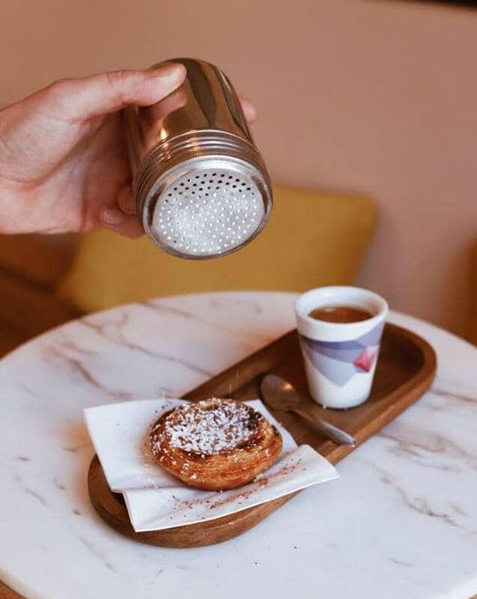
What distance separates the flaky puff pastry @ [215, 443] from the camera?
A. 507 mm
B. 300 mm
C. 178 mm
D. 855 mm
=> D. 855 mm
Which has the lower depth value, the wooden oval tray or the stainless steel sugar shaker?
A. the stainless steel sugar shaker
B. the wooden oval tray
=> A. the stainless steel sugar shaker
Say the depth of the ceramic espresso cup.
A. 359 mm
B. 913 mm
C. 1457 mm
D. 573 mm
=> B. 913 mm
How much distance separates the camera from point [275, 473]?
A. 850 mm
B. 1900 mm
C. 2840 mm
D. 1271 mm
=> A. 850 mm
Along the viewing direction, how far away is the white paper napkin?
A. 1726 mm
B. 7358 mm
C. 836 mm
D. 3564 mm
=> C. 836 mm
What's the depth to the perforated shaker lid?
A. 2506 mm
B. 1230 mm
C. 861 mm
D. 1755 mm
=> C. 861 mm
